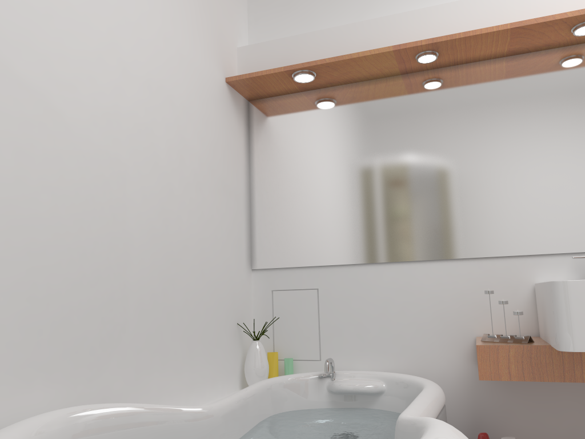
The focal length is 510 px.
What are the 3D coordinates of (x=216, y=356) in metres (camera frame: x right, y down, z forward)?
(-0.32, 0.58, 2.13)

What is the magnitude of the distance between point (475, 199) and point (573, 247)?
0.43 metres

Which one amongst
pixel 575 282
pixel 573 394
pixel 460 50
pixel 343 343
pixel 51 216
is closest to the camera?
pixel 51 216

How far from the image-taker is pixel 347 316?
235cm

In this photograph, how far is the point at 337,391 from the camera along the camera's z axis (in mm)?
2125

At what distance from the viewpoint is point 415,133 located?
7.70 feet

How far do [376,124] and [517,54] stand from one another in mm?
678

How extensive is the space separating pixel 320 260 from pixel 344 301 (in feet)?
0.74

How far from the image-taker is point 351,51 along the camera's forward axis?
2374mm

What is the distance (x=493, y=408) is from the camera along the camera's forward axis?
209 cm

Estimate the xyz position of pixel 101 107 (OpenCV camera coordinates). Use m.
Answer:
(-0.59, -0.35, 1.58)

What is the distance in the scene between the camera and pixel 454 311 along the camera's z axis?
86.5 inches

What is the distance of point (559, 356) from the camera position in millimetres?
1726

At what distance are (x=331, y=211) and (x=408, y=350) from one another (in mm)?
724

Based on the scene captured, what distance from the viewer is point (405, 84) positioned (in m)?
2.39

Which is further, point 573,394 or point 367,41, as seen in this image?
point 367,41

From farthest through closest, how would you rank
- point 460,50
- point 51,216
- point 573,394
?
point 460,50
point 573,394
point 51,216

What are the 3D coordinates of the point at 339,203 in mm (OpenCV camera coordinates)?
(223, -78, 2428)

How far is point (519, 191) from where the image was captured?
2164 mm

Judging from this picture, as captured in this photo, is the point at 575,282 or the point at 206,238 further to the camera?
the point at 206,238

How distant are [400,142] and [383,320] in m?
0.83

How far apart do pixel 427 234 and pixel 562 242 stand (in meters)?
0.54
